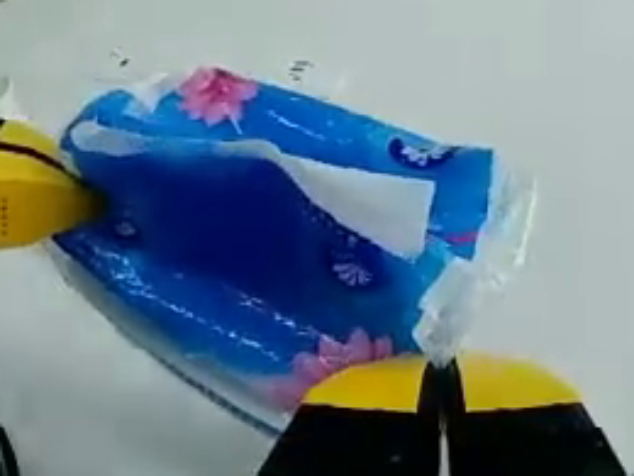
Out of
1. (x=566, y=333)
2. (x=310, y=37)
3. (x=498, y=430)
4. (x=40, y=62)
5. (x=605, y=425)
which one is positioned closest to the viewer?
(x=498, y=430)

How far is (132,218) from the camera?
6.73 inches

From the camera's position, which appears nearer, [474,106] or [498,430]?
[498,430]

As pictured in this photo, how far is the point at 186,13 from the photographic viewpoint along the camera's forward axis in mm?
551

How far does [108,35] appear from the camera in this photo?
1.804 feet

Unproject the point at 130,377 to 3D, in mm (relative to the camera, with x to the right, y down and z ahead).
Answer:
(-103, 78, 263)

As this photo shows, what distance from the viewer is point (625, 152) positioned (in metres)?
0.30

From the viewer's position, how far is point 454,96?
1.216 feet

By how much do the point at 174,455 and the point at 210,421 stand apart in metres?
0.03

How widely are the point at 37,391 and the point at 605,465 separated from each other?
29.1 cm

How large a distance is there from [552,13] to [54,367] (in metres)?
0.52

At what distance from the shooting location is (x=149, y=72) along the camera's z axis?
1.537ft

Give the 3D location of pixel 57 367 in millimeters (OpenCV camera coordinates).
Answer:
(-155, 82, 272)

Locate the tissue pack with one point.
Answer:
(254, 225)

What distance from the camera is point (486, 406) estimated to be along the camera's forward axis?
0.09m

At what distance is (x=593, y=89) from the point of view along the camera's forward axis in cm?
35.0

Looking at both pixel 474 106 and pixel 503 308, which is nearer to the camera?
pixel 503 308

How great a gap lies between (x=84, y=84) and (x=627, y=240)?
499 millimetres
